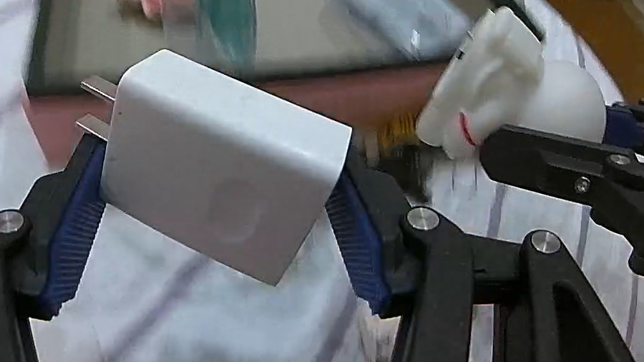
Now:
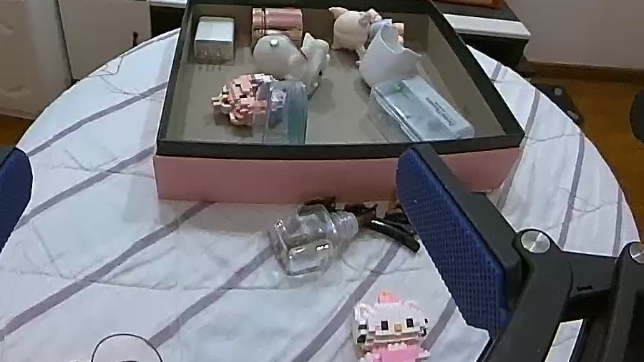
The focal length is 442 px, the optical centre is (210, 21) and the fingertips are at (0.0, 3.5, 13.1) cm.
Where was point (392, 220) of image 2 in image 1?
[391, 163]
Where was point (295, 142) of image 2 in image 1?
[238, 53]
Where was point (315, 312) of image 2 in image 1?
[306, 322]
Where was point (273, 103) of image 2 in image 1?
out of view
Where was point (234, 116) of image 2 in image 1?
[148, 4]
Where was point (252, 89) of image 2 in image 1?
out of view
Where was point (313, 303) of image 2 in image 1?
[299, 309]
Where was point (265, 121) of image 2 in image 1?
[193, 14]
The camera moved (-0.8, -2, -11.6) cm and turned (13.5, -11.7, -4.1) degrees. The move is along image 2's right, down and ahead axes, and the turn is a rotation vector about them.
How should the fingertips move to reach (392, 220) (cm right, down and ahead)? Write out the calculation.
Match in image 1: (391, 163)
Lens distortion: too large to triangulate
Depth by eye ≈ 27.5 cm
Right of the camera ≈ 13.1 cm
Down from the camera ≈ 14.3 cm
From the fingertips = (right, down, depth) - fingertips = (13.1, 14.3, 27.5) - (0.0, 3.5, 13.1) = (13.1, 10.8, 14.4) cm
Between the fingers? no
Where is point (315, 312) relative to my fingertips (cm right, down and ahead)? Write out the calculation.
Match in image 1: (306, 322)
Lens distortion: significant, but it mostly cancels in the depth
With the camera's turn undone = (306, 322) rotated by (-13.5, 11.7, 4.1) degrees = (410, 554)
Shift in y = 554 - 312 = 242 px
Pixels from centre = 554 - 21 = 533 px
Depth = (focal length × move down - pixels from centre × move ahead) / shift = (442 × (-2) - 533 × (-11.6)) / 242 = (-884 - (-6182.8)) / 242 = 5298.8 / 242 = 21.9 cm
Right of the camera ≈ 6.4 cm
Down from the camera ≈ 17.6 cm
From the fingertips = (right, down, depth) - fingertips = (6.4, 17.6, 21.9) - (0.0, 3.5, 13.1) = (6.4, 14.1, 8.8) cm
Between the fingers? no
